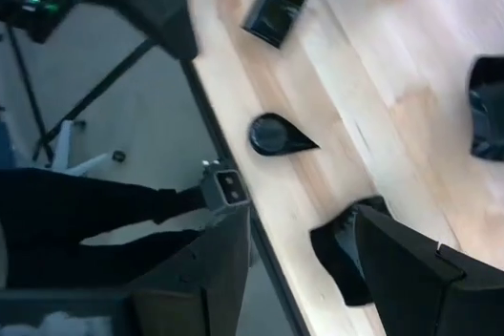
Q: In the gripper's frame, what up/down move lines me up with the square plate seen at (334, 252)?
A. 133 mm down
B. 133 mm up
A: A. 133 mm down
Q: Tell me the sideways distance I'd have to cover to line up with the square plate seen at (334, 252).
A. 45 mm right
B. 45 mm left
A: A. 45 mm right
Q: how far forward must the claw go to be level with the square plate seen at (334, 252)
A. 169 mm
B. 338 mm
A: A. 169 mm
